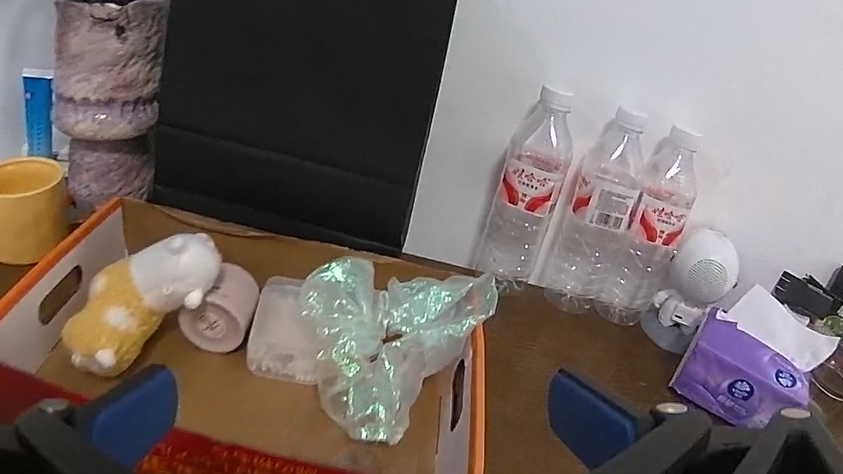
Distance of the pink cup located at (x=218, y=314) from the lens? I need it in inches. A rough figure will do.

~17 in.

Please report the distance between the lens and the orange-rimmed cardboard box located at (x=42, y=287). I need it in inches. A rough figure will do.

~15 in.

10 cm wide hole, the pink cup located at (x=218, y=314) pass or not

Yes.

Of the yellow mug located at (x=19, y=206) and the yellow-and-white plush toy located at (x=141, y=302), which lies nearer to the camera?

The yellow-and-white plush toy.

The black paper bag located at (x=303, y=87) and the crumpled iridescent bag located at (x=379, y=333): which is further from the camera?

The black paper bag.

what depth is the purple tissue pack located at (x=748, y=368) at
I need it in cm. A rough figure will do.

~44 cm.

